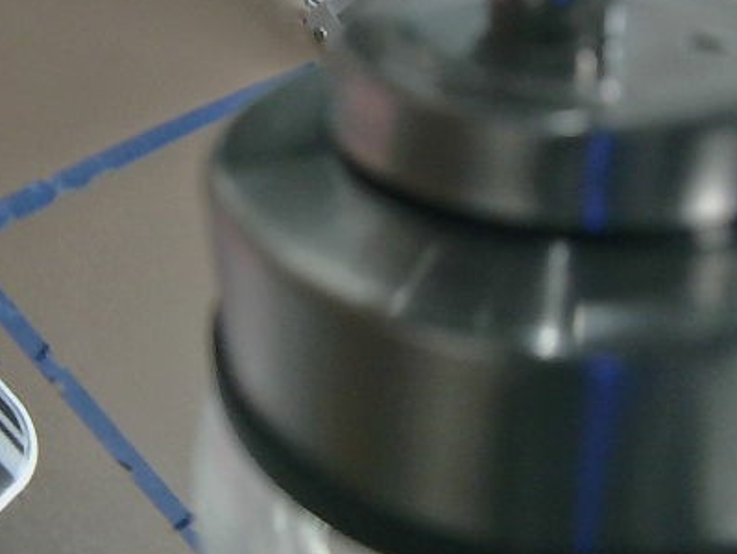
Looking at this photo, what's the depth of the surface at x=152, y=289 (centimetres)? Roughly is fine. Approximately 36 cm
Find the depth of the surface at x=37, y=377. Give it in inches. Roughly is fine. Approximately 12 in
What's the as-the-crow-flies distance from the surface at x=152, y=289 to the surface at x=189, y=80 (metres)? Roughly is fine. Approximately 0.15 m
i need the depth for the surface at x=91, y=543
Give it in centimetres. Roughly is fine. Approximately 28 cm
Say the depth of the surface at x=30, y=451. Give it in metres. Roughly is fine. Approximately 0.25 m
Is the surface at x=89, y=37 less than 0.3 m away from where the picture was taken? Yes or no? No
